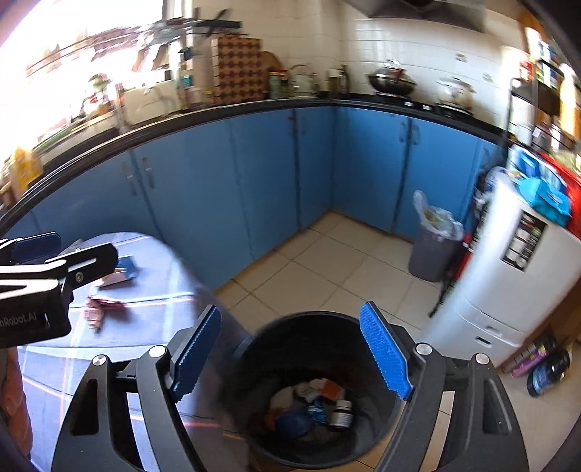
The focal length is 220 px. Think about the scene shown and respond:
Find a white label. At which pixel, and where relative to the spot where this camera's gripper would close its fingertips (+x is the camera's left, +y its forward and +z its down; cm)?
[340,416], offset (-9.9, 21.1, 30.2)

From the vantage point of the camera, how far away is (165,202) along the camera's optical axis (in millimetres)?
647

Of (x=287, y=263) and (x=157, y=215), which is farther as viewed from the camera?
(x=287, y=263)

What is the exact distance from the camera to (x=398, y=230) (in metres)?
1.25

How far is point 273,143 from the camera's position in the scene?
0.90 meters

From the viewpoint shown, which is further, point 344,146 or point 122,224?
point 344,146

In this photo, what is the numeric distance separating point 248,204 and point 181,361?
0.92m

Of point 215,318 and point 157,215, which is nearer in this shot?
point 215,318

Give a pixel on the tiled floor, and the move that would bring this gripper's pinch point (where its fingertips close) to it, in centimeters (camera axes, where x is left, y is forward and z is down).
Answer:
[326, 262], offset (-19.3, 103.7, 4.7)

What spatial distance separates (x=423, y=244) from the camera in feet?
3.05

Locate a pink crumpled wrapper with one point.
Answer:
[100,306]

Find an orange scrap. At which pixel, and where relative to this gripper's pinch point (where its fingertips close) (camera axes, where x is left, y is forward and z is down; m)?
(332,389), offset (-0.090, 0.270, 0.269)

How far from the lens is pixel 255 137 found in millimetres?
816

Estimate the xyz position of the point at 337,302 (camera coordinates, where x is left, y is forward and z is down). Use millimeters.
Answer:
(-209, 957, 249)

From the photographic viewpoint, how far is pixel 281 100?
82.7 cm

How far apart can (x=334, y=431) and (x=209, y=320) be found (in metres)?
0.42

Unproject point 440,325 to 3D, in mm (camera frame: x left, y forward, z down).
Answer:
(-501, 586, 264)

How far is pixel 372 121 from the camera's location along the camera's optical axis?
1.00 metres

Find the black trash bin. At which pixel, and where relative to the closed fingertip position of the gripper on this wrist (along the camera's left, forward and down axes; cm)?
[254,348], offset (5.1, 15.8, 10.6)

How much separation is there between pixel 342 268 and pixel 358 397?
796 mm

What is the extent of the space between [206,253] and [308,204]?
675 mm

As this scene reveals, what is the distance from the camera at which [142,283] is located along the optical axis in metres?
0.27
